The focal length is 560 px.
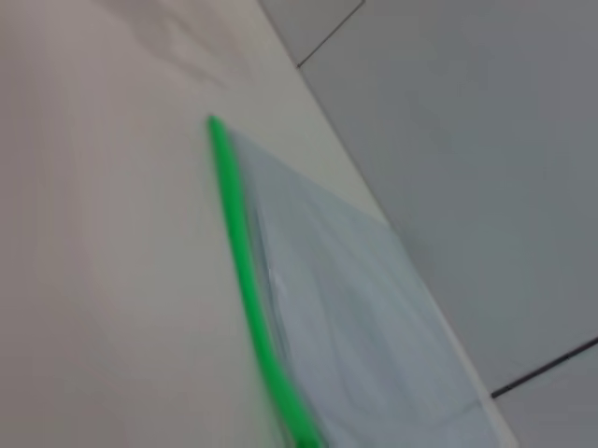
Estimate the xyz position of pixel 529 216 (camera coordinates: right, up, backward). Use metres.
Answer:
(0.194, 0.008, -0.493)

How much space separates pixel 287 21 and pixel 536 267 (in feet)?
1.427

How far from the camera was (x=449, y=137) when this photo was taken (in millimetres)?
554

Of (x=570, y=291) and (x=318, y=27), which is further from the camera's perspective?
(x=318, y=27)

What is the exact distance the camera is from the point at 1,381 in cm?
15.7

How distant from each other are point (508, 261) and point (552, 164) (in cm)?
9.1

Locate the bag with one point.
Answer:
(364, 327)

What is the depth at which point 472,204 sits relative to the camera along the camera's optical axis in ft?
1.731

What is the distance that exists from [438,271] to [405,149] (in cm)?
13.2

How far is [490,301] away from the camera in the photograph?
497 mm

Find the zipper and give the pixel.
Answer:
(248,281)

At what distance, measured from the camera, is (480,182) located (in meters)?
0.527

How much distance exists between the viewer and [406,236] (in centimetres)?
56.2

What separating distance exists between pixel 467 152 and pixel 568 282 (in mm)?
152

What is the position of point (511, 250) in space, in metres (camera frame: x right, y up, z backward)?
(0.180, -0.022, -0.496)

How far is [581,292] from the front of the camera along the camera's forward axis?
1.490ft

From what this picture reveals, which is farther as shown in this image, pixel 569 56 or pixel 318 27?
pixel 318 27

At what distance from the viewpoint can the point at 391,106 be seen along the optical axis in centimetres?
60.3
